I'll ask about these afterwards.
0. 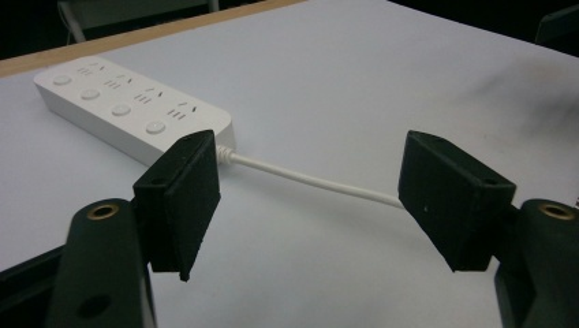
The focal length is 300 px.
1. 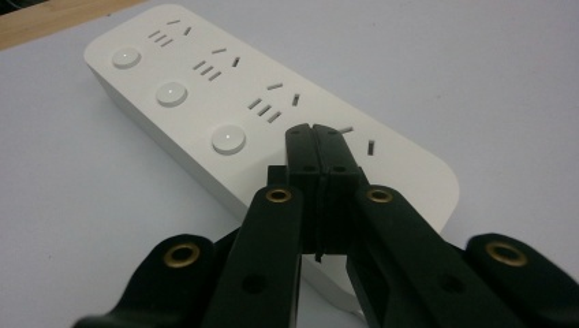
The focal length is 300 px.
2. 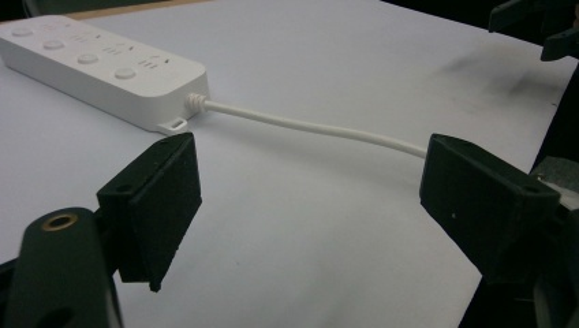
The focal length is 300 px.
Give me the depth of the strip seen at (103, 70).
23 cm
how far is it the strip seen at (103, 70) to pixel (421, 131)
27 cm
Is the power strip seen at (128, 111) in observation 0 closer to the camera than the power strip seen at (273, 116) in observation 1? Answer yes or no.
no
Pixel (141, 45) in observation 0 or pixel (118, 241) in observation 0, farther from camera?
pixel (141, 45) in observation 0
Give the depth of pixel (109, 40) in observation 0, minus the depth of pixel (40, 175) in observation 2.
27 cm
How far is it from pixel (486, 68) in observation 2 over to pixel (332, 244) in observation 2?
37 cm
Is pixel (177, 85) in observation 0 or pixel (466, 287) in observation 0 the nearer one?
pixel (466, 287) in observation 0
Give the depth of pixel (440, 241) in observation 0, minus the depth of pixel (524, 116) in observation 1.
-9 cm
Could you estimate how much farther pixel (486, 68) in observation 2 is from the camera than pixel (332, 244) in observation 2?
23 cm
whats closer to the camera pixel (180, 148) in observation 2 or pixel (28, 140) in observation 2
pixel (180, 148) in observation 2
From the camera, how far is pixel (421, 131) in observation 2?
27 cm
